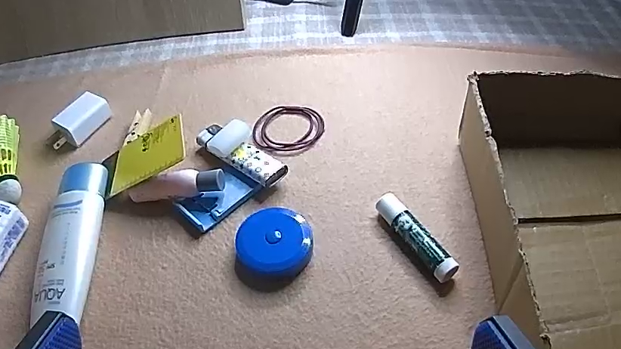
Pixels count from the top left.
1. Ranked by vertical place in the image, with rank 1 nearest the top edge, which of the white charger or the pink tube has the lower-numbered rank?
the white charger
2. Is the white AQUA bottle at (67, 242) neither left of the centre nor in the exact middle of the photo?
no
3. After turning this image 90 degrees to the right, is the white AQUA bottle at (67, 242) in the bottom or top half?
top
4. Taking the top-left corner as the origin, which would have the maximum y pixel coordinate, the white charger or the white AQUA bottle at (67, 242)?
the white AQUA bottle
